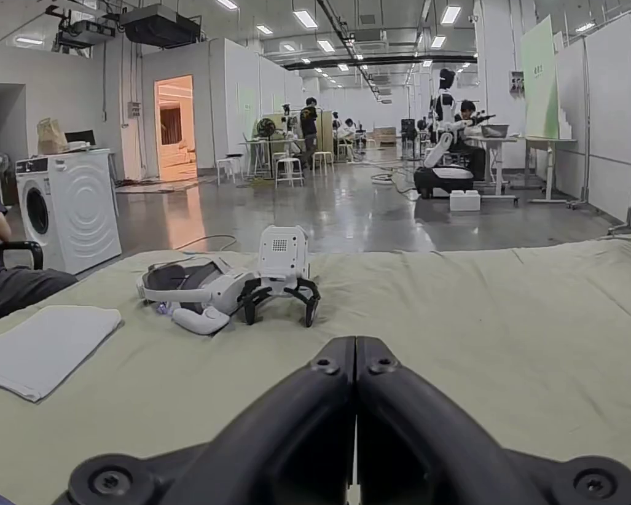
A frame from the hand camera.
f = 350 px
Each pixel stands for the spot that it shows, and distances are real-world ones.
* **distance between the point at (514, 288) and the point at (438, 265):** 9.1 in.
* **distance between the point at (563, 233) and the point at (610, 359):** 95.2 in.
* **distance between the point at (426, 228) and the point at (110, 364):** 107.5 in.
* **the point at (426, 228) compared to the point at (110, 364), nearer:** The point at (110, 364).
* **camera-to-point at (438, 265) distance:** 35.7 in.
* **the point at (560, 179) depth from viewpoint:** 132.0 in.
